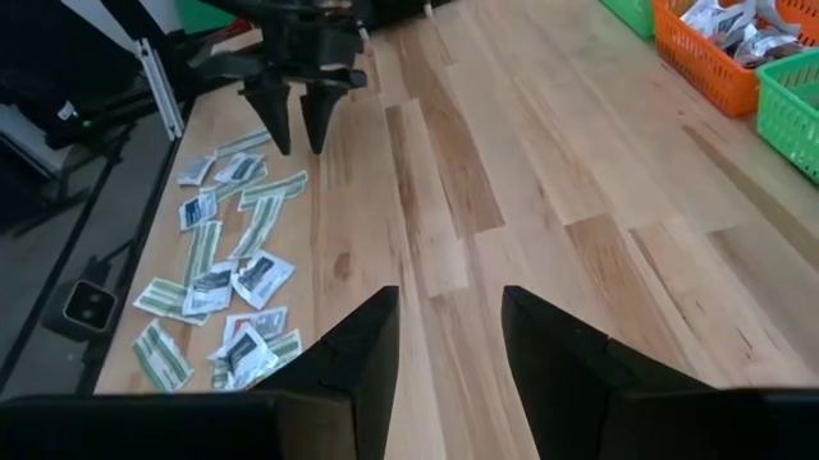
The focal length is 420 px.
Report the depth value at the green-and-white strip near (288, 187). A rough figure will do. -> about 48 centimetres
Report the depth value at the orange basket near (726, 82). A rough figure will do. -> about 34 centimetres
Report the depth value at the green basket near (788, 76). A rough figure will do. -> about 31 centimetres
